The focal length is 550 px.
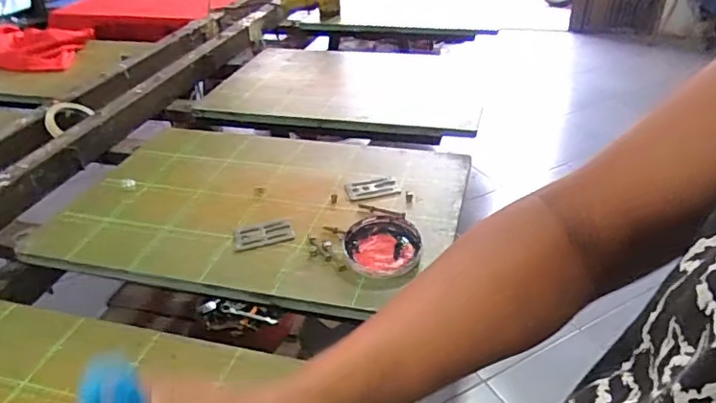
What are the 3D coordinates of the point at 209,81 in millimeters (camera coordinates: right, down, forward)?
(-371, -302, 1390)

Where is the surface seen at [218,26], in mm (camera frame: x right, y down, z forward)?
(-399, -501, 1586)

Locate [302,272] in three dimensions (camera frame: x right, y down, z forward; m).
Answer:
(-0.071, 0.091, 0.709)

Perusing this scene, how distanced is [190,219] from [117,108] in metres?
0.437

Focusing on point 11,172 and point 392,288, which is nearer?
point 392,288

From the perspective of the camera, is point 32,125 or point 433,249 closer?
point 433,249

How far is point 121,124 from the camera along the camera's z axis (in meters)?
1.130

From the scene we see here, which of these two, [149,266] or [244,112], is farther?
[244,112]

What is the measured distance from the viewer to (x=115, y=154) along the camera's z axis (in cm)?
103.7

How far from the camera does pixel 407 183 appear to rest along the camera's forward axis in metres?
0.879

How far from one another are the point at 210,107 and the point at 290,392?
980 mm

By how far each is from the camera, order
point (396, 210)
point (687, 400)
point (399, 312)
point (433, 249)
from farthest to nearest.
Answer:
point (396, 210) → point (433, 249) → point (399, 312) → point (687, 400)

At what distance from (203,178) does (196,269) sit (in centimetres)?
22.0

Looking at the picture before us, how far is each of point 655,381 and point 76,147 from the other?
965 mm

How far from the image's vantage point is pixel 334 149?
97.3 cm

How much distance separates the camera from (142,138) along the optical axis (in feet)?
3.537

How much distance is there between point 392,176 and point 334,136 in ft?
0.903

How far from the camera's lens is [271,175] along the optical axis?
0.918 metres

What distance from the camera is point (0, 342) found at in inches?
25.11

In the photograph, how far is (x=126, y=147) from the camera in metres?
1.055

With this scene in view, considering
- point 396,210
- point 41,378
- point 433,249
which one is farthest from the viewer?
point 396,210

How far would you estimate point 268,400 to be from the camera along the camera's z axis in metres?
0.254

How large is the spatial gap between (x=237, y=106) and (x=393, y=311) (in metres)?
0.894
